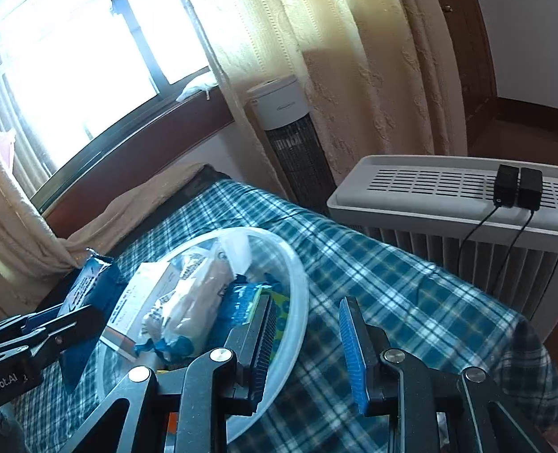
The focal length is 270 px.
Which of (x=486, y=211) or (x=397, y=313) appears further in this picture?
(x=486, y=211)

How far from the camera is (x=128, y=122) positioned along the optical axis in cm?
64.3

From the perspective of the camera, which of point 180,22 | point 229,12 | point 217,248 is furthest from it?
point 180,22

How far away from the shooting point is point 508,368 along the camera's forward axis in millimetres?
124

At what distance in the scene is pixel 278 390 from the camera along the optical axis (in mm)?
132

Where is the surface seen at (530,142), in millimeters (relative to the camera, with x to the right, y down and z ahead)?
(1681, -598, 1209)

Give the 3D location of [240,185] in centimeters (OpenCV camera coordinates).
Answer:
(-6.4, -6.8, 45.2)

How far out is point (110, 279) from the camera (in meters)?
0.158

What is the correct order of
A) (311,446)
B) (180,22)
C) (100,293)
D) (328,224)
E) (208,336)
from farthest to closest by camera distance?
(180,22) > (328,224) > (208,336) > (100,293) > (311,446)

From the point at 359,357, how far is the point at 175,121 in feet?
2.179

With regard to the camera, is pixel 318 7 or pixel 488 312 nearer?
pixel 488 312

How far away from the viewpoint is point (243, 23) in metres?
0.529

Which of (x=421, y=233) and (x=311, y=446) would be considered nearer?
(x=311, y=446)

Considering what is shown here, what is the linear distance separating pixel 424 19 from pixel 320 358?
1147 mm

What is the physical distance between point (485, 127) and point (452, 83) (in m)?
1.089

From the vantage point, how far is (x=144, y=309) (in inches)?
8.56

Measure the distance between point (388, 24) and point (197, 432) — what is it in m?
0.996

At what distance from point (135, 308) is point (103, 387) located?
87 mm

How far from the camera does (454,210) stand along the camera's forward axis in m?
0.379

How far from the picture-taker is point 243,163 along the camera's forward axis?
2.414ft

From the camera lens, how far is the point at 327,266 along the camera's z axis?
0.755ft

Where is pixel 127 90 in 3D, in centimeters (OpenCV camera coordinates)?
(-44.5, -38.9, 63.5)

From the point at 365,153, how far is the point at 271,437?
34.33 inches
